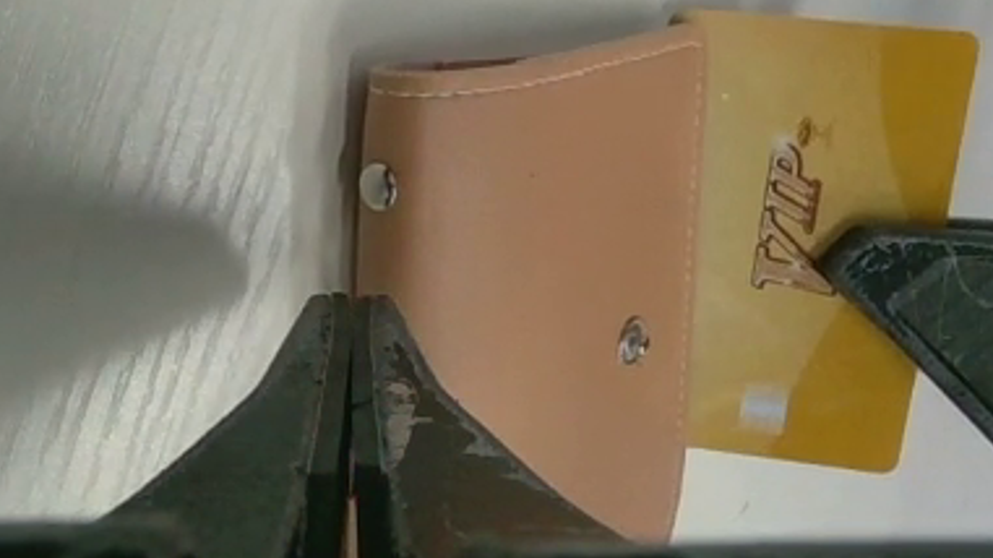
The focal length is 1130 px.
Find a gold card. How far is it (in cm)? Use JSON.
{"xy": [835, 100], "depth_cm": 19.8}
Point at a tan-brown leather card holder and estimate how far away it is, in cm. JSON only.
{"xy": [530, 189], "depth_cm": 16.6}
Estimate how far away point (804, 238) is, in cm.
20.4
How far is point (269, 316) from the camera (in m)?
0.158
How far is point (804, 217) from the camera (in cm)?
20.3
